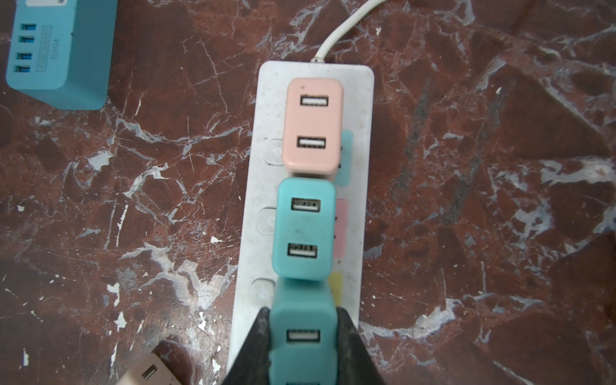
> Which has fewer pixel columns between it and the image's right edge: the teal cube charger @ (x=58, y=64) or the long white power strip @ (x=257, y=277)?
the long white power strip
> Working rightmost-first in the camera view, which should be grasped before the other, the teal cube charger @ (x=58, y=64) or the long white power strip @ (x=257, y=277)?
the long white power strip
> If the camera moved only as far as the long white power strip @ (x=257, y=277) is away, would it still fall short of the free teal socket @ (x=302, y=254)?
no
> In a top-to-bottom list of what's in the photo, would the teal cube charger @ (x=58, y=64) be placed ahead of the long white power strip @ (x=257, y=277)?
yes
